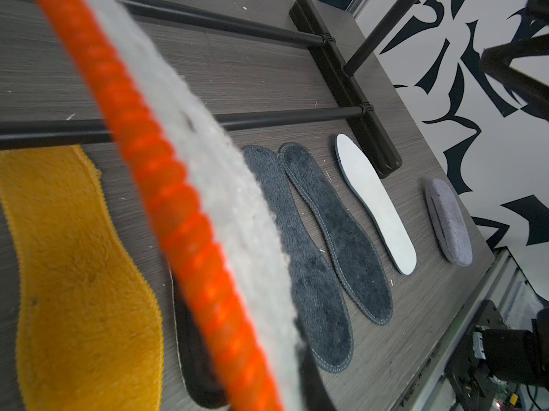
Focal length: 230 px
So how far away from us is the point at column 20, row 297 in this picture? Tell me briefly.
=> Somewhere near 6.0 in.
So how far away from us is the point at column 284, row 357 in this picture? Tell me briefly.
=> Somewhere near 2.6 in.
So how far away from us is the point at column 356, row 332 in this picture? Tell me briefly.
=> Somewhere near 10.8 in.
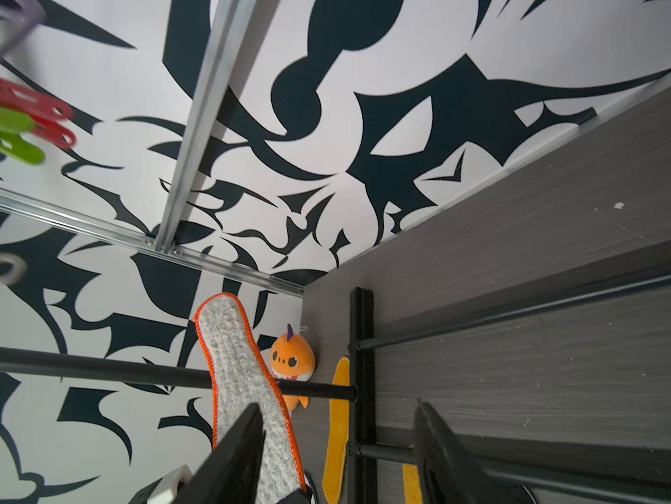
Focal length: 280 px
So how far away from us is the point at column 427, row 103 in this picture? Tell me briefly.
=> Somewhere near 14.6 in.
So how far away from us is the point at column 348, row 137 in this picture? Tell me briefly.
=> Somewhere near 16.7 in.
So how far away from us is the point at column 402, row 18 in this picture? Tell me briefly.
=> Somewhere near 11.6 in.
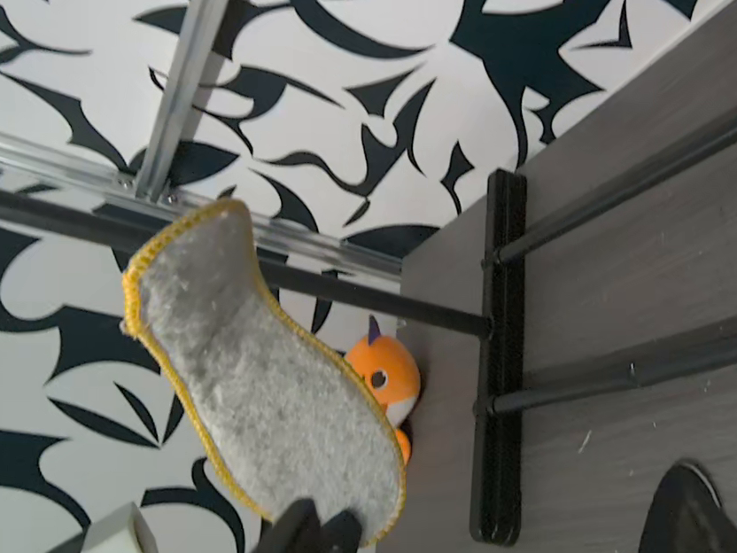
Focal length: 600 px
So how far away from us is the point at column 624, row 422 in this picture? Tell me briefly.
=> Somewhere near 19.4 in.
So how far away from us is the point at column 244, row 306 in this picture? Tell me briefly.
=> Somewhere near 13.0 in.
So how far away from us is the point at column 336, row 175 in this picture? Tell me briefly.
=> Somewhere near 34.0 in.
